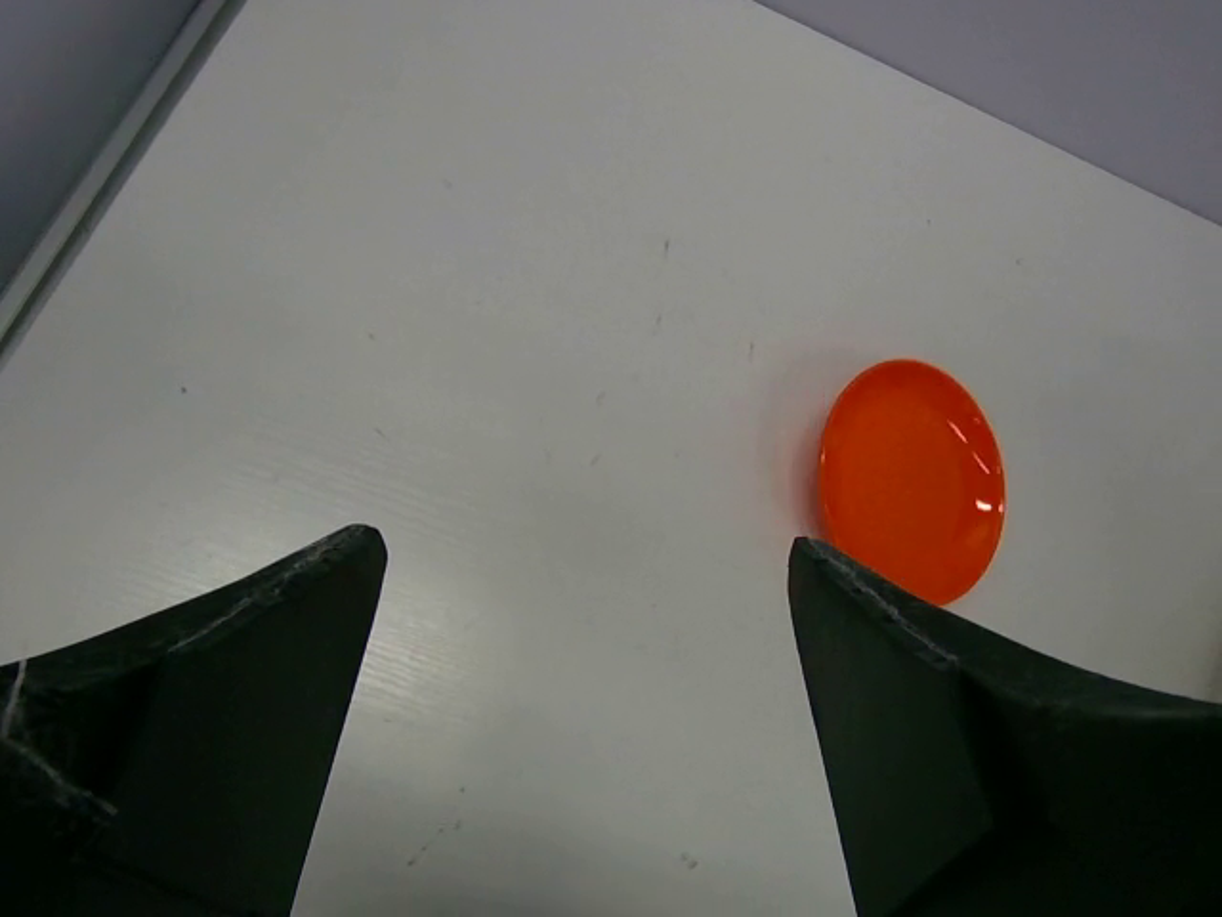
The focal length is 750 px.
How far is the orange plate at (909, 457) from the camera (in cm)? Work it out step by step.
Physical span ≈ 13.5 cm
Edge pixels: (826, 420), (1002, 529)
Span in pixels = sqrt((1002 - 826)^2 + (529 - 420)^2) = 207 px
Distance = focal length * physical span / span in pixels = 750 * 13.5 / 207 = 48.9 cm
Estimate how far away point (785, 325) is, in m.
0.489
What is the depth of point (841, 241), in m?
0.527
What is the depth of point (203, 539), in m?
0.351
